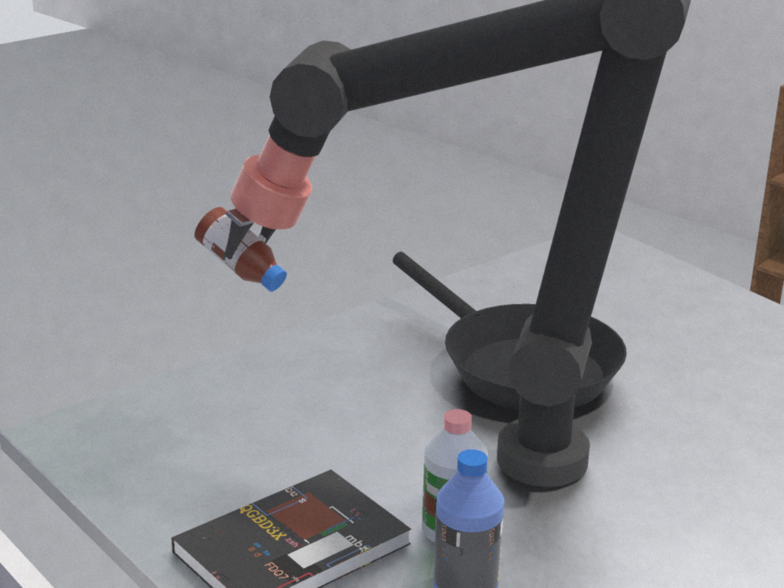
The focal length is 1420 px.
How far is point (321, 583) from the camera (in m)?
1.486
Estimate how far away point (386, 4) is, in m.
4.987
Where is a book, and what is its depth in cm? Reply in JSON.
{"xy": [293, 537], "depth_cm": 152.8}
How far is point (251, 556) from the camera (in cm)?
149.8
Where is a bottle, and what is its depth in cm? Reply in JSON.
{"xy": [468, 527], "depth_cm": 141.1}
